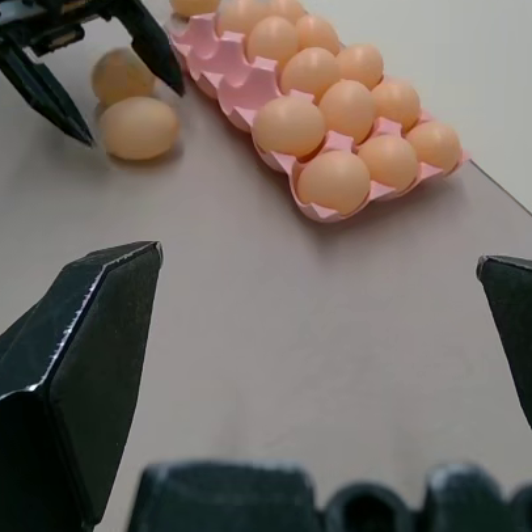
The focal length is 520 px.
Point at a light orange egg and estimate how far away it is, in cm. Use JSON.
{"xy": [349, 108], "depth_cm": 33.6}
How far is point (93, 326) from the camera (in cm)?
6.7
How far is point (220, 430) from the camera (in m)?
0.22
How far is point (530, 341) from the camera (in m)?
0.09
